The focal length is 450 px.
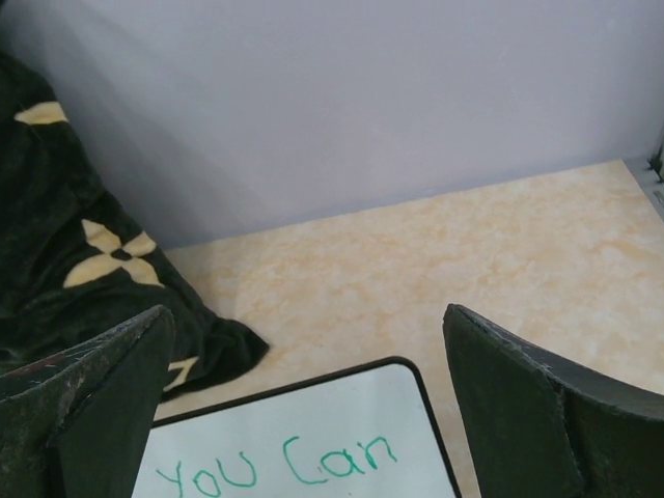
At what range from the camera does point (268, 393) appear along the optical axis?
37.3 centimetres

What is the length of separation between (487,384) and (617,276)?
0.55 m

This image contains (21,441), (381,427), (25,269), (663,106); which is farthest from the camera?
(663,106)

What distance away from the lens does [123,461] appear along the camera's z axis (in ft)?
0.34

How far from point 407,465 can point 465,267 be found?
1.067ft

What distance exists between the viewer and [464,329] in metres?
0.13

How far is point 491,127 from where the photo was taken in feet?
2.15

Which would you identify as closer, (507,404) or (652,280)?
(507,404)

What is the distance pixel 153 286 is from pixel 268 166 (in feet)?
0.83

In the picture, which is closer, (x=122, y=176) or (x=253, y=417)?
(x=253, y=417)

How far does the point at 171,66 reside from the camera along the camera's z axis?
590 mm

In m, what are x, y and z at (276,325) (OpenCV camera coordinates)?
(-0.082, 0.112, 0.660)

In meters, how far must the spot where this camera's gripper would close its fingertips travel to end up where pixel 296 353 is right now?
0.49

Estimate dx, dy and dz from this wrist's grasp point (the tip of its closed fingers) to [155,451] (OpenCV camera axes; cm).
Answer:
(-15.1, 16.0, 24.6)

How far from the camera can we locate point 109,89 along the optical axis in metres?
0.61

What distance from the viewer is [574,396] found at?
0.08 m

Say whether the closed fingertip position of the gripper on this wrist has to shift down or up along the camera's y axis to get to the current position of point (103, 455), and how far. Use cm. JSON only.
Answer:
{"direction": "down", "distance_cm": 2.3}

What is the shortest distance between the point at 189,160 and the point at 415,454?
21.28 inches

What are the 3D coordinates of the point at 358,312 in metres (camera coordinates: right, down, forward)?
(0.037, 0.090, 0.635)

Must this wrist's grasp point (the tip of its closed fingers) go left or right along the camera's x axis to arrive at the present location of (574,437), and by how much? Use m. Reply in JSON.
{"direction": "right", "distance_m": 0.048}

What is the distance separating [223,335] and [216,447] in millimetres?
262

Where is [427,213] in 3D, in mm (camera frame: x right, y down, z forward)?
(152, -57, 719)

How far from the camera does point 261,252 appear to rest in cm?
76.3

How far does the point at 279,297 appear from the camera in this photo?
2.269 feet

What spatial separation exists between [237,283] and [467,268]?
0.36 metres

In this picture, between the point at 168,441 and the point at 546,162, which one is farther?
the point at 546,162

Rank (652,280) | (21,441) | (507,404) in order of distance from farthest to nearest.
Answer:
(652,280), (507,404), (21,441)
